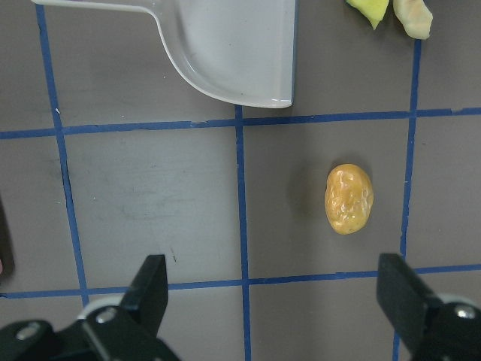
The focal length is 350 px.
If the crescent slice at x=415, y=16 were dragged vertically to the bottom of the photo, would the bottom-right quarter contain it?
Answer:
yes
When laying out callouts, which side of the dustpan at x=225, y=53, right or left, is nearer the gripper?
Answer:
right
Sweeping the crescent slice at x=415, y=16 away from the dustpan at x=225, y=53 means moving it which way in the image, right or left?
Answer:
right
